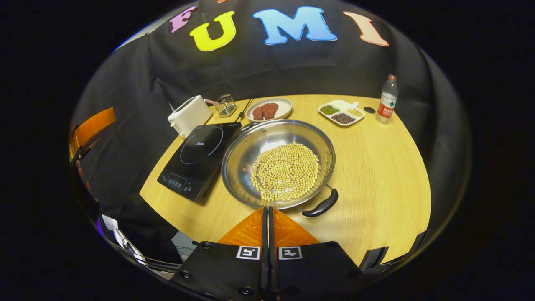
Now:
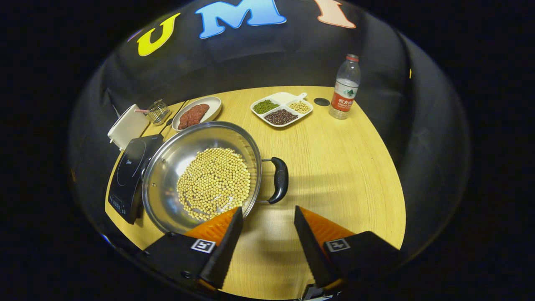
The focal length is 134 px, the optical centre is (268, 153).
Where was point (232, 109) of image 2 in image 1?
[300, 110]
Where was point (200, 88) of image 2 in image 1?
[264, 90]
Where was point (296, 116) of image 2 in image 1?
[354, 119]
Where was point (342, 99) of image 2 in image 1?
[386, 108]
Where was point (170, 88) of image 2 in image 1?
[233, 86]
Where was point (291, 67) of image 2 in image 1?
[344, 79]
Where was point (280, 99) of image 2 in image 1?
[339, 105]
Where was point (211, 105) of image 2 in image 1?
[280, 104]
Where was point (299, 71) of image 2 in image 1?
[350, 83]
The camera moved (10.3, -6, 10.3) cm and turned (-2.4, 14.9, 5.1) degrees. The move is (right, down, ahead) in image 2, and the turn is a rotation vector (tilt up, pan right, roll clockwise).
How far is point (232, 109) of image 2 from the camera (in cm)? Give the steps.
In image 1: (300, 110)
Lens distortion: too large to triangulate
Depth ≈ 44.0 cm
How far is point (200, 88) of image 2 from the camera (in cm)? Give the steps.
In image 1: (264, 90)
Lens distortion: too large to triangulate
Depth ≈ 52.5 cm
